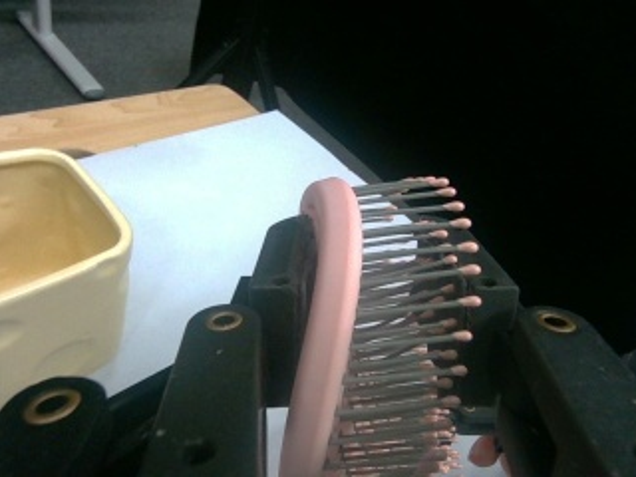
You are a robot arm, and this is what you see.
(1) Find the real distance, not the image one, between point x=197, y=195 and point x=211, y=46.
Solution: 119.2 centimetres
(2) Depth of point x=239, y=328 from the viewer?
Solution: 7.1 centimetres
(3) Assess if point x=150, y=342 is at a larger distance from the camera than point x=247, y=354. Yes or no?
Solution: Yes
(4) What is the true 3D distance from point x=287, y=94 to point x=247, y=354?
Solution: 172.4 centimetres
(5) Camera-to-point x=197, y=195 range?
Solution: 39.3 centimetres
(6) By how much does the camera's distance to point x=211, y=46 exceed its distance to point x=396, y=88?
Solution: 21.2 centimetres
